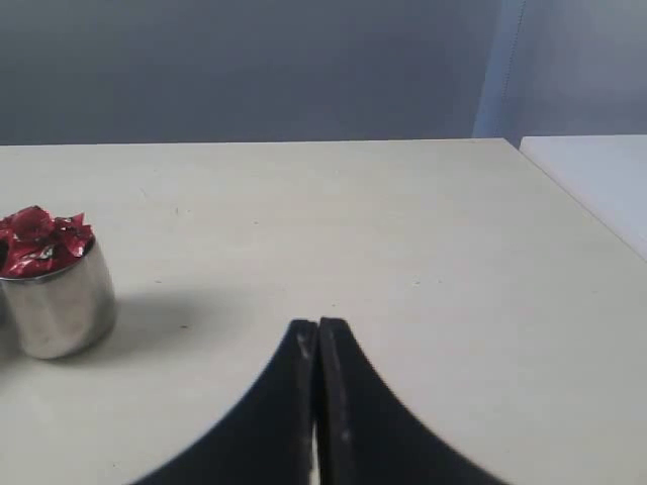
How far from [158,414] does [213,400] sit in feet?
0.111

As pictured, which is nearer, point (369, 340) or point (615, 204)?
point (369, 340)

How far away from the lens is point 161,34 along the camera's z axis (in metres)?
0.735

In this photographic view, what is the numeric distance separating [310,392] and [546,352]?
1.073 feet

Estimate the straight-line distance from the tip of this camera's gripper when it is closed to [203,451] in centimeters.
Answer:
5.6

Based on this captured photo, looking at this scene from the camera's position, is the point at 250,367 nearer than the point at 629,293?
Yes

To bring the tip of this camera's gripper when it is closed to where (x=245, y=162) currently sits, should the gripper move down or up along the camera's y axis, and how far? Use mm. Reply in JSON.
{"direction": "up", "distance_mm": 103}

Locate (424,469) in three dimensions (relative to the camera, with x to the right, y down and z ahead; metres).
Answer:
(0.013, 0.031, 0.062)

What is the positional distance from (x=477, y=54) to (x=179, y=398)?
0.725m

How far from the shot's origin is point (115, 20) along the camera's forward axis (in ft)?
2.358

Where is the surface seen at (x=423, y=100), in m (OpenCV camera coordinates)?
(0.172, -0.204, 0.850)

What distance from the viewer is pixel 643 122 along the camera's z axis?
2.394ft

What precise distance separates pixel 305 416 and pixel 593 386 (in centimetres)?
32.9

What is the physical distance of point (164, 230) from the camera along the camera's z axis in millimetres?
481

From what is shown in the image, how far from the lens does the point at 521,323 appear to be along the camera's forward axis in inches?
15.19

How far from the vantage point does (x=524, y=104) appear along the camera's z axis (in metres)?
0.866

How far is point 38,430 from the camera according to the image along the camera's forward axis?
30.0cm

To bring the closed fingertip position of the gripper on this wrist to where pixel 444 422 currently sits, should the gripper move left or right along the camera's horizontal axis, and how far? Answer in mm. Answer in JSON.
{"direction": "right", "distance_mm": 76}

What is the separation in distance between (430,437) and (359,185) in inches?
19.70

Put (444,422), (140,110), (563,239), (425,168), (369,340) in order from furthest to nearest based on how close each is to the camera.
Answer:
(140,110)
(425,168)
(563,239)
(369,340)
(444,422)

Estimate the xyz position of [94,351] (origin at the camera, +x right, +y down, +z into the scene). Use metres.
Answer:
(-0.160, 0.092, 0.353)

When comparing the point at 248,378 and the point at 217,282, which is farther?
the point at 217,282

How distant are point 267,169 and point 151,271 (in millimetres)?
212

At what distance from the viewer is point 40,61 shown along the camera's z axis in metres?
0.733

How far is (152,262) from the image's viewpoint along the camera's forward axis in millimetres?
440

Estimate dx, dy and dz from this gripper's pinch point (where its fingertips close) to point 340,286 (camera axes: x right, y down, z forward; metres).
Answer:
(0.016, 0.024, 0.298)

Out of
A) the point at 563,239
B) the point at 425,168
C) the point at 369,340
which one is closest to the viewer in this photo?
the point at 369,340
